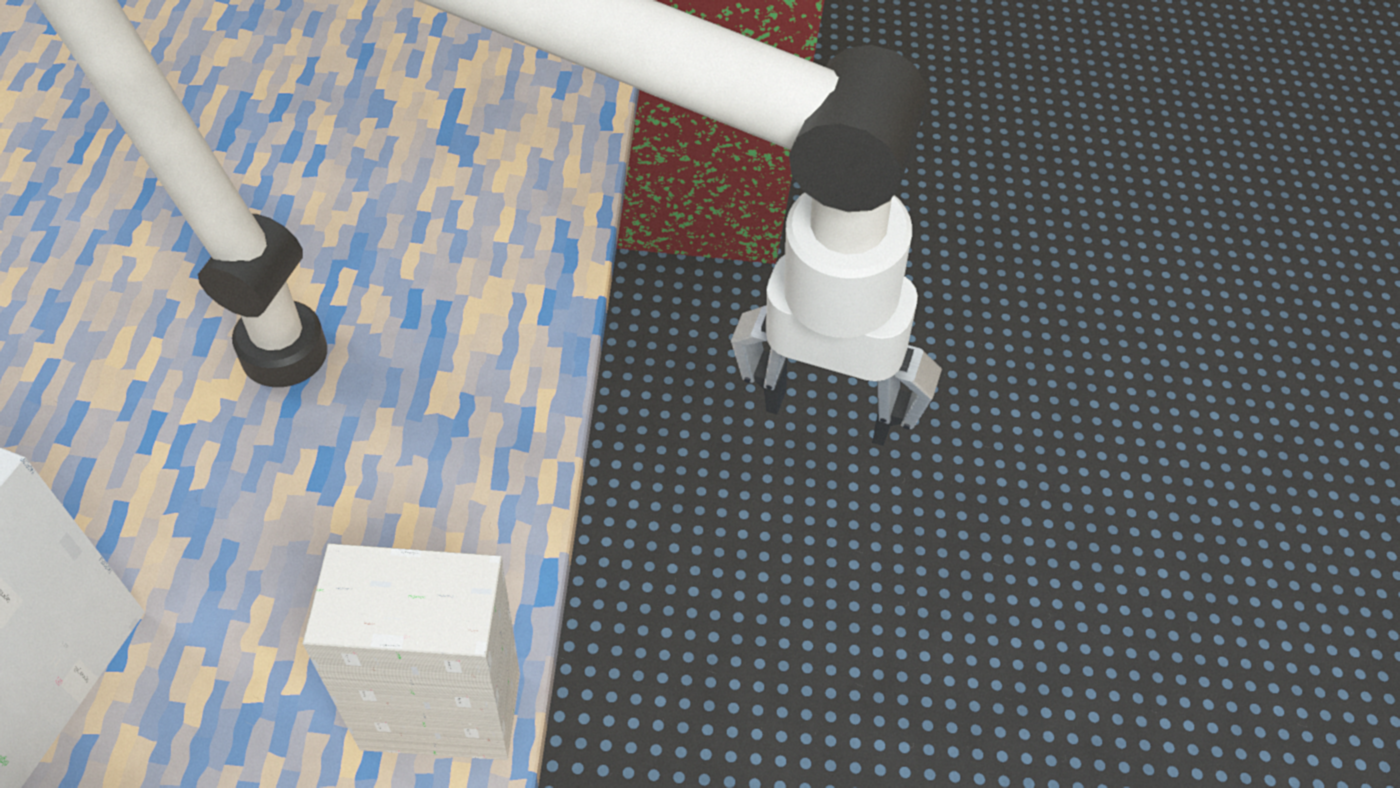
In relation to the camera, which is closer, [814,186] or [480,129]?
[814,186]

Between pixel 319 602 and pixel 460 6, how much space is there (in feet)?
1.076

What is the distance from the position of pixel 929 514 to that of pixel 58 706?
1175 mm

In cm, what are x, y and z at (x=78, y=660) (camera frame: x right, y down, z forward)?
(-40.8, 17.5, 77.4)

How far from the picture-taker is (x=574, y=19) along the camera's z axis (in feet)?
1.784

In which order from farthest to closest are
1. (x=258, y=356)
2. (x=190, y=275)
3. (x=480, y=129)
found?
(x=480, y=129)
(x=190, y=275)
(x=258, y=356)

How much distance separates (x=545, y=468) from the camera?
0.922m

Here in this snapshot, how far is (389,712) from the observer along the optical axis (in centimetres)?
72.3

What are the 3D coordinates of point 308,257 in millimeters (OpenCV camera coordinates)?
(-341, -119, 1026)

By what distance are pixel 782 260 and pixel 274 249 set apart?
40.3cm

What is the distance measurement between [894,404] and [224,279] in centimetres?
48.3

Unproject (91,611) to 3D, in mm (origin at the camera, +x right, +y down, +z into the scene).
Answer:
(-398, 142, 770)

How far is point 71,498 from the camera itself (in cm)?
88.0

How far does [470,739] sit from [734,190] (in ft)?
3.857

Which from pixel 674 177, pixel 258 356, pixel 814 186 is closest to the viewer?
pixel 814 186

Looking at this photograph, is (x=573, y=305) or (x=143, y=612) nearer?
(x=143, y=612)

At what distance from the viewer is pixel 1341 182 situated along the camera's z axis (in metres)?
2.126

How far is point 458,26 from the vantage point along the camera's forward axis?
3.973ft

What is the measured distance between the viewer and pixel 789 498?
1.677 metres

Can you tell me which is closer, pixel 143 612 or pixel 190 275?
pixel 143 612

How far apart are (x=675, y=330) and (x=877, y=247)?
1.238 metres

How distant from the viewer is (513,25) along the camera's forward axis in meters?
0.554

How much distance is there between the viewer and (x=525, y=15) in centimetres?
54.9
